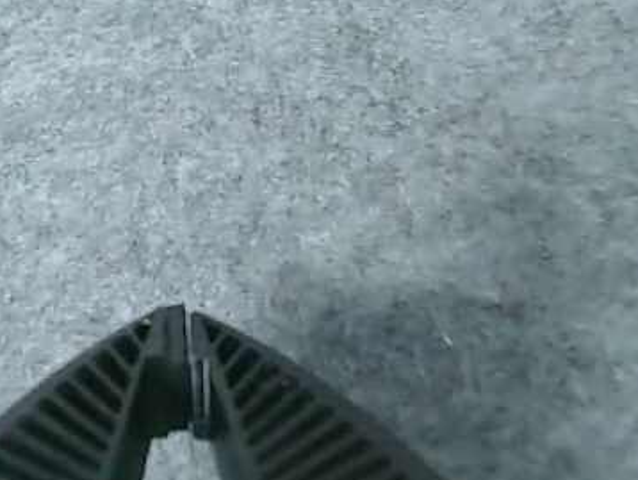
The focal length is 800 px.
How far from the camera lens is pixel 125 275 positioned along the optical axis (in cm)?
19.6

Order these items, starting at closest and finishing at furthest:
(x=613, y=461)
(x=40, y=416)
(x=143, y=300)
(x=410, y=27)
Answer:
1. (x=40, y=416)
2. (x=613, y=461)
3. (x=143, y=300)
4. (x=410, y=27)

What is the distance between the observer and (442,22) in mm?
222

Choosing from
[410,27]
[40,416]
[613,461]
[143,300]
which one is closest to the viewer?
[40,416]

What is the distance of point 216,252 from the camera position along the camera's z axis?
197 mm

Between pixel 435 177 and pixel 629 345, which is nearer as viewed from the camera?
pixel 629 345

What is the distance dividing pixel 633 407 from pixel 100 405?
118 mm

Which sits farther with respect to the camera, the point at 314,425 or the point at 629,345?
the point at 629,345

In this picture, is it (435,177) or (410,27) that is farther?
(410,27)

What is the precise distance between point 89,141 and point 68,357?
6.1 cm

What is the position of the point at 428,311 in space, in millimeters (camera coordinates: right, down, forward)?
(25, 16, 187)

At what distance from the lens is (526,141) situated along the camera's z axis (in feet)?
0.671

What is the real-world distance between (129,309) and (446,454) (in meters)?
0.079

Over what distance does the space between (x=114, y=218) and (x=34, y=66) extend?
0.197ft

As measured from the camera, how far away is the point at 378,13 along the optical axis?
22.6 centimetres

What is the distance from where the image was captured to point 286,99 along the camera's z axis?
215 millimetres

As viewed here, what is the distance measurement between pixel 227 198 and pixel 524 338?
7.8cm

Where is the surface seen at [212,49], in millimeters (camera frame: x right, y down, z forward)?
(-30, -54, 225)

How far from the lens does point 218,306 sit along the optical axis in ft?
0.627

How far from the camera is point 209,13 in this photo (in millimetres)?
231

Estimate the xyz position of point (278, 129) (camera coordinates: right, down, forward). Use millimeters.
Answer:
(-11, -29, 211)

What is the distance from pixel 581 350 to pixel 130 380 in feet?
0.357

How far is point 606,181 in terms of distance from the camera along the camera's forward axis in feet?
0.650
